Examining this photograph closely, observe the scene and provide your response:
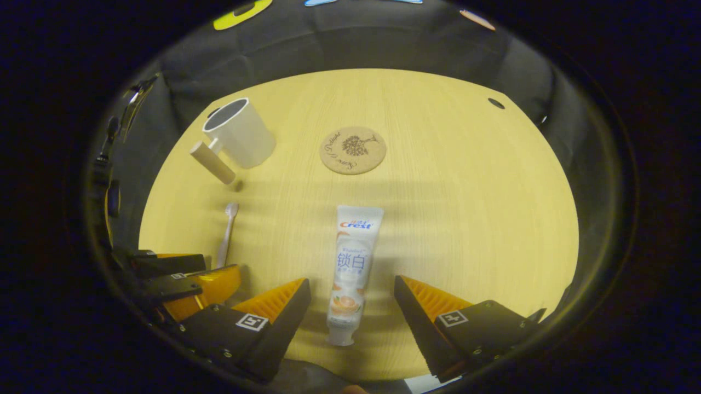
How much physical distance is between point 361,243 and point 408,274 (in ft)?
0.203

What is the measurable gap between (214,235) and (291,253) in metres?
0.130

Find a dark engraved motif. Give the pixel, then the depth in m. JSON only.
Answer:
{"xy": [352, 150], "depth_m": 0.226}

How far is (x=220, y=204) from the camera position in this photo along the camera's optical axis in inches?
8.31

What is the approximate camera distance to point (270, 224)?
191 millimetres

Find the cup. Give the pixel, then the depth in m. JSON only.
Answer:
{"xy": [240, 133], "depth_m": 0.165}

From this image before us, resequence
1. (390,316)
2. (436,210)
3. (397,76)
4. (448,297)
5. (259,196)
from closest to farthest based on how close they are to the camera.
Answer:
1. (448,297)
2. (390,316)
3. (436,210)
4. (259,196)
5. (397,76)

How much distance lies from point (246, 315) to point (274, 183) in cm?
18.6

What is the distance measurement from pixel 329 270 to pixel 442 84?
52.2 centimetres

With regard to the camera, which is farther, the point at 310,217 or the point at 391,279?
the point at 310,217

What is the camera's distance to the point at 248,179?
8.80 inches

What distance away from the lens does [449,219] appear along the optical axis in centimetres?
17.4

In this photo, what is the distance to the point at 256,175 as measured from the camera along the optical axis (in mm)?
225

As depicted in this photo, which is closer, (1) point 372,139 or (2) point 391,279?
(2) point 391,279

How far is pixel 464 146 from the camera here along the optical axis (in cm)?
21.6

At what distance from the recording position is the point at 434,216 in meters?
0.178

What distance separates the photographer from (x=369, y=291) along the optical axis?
0.152 meters

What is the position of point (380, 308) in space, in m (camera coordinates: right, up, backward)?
(0.030, -0.120, -0.143)

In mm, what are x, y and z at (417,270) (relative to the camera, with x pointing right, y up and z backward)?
(68, -78, -157)
